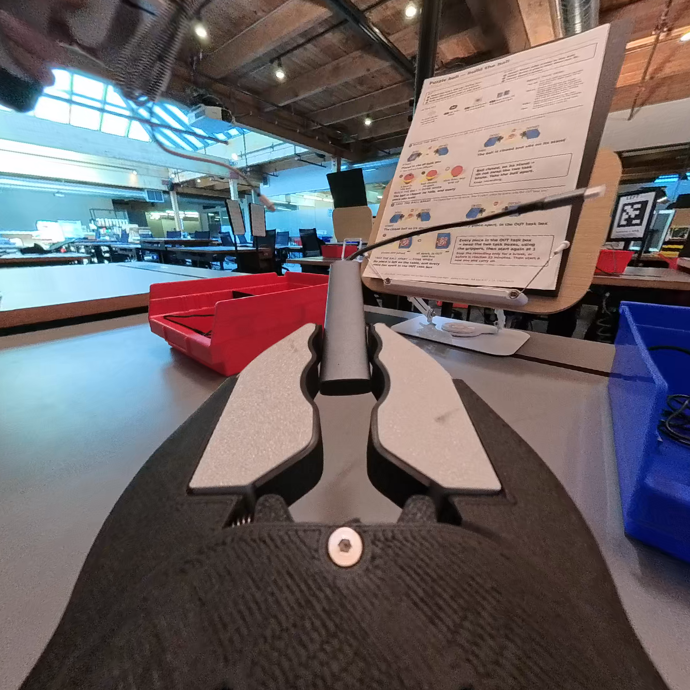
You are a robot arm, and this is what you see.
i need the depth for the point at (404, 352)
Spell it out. One hundred seven millimetres.
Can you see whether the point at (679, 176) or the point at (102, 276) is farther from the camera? The point at (679, 176).
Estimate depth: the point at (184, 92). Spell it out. Four thousand six hundred thirty-seven millimetres.
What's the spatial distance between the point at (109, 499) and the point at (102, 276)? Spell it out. One thousand one hundred thirty millimetres.
